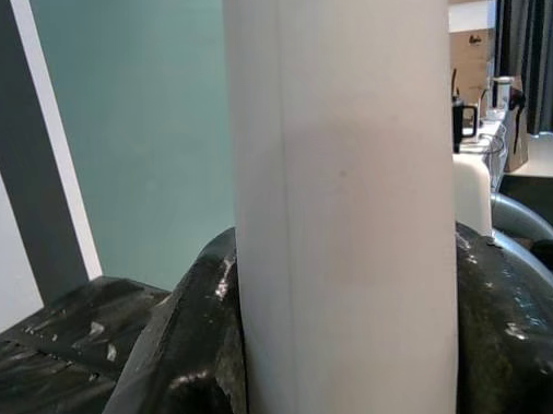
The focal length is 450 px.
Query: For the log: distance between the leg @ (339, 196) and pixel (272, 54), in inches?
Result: 0.8
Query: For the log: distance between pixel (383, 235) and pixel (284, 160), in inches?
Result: 0.6
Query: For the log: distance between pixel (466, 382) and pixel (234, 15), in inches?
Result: 2.4
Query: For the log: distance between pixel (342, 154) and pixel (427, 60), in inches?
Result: 0.7
